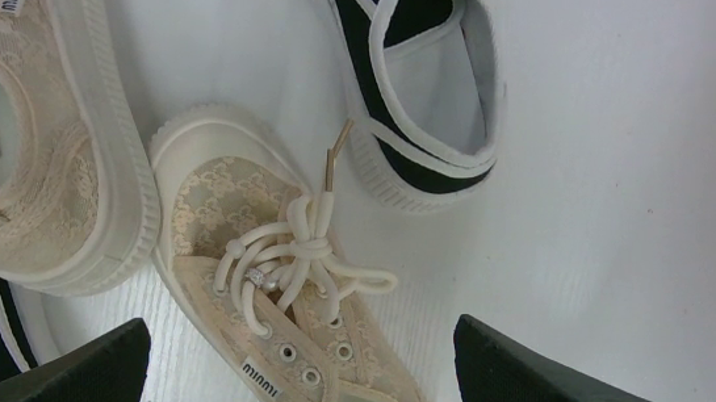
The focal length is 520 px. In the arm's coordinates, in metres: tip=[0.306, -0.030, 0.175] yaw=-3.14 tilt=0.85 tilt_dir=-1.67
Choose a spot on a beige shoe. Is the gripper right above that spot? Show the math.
Beige shoe: pixel (250, 264)
Spot straight below the gripper: (276, 294)
Offset right in the image: about -0.013 m
Offset up in the image: about 0.015 m
Image right, in the arm's axes = (cos(yaw), sin(yaw)) = (cos(-3.14), sin(-3.14)) = (-1.000, -0.002)
Image up, in the arm's axes = (-sin(yaw), cos(yaw)) = (0.002, -1.000)
Move = offset right * image right + offset up * image up = -0.013 * (-1.000, -0.002) + 0.015 * (0.002, -1.000) = (0.013, -0.015) m
Goal = tip + move = (0.306, -0.030) + (0.013, -0.015) = (0.319, -0.045) m
Distance to move = sqrt(0.013^2 + (-0.015)^2) = 0.01985 m
Lined up (within 0.02 m)? 0.01985 < 0.02, so yes
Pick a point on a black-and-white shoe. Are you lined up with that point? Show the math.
Black-and-white shoe: pixel (417, 41)
Spot straight below the gripper: (276, 294)
Offset right in the image: about 0.077 m
Offset up in the image: about 0.133 m
Image right, in the arm's axes = (cos(yaw), sin(yaw)) = (cos(-3.14), sin(-3.14)) = (-1.000, -0.002)
Image up, in the arm's axes = (-sin(yaw), cos(yaw)) = (0.002, -1.000)
Move = offset right * image right + offset up * image up = 0.077 * (-1.000, -0.002) + 0.133 * (0.002, -1.000) = (-0.077, -0.133) m
Goal = tip + move = (0.306, -0.030) + (-0.077, -0.133) = (0.229, -0.163) m
Distance to move = sqrt((-0.077)^2 + (-0.133)^2) = 0.154 m
Lined up (within 0.02 m)? 0.154 >= 0.02, so no
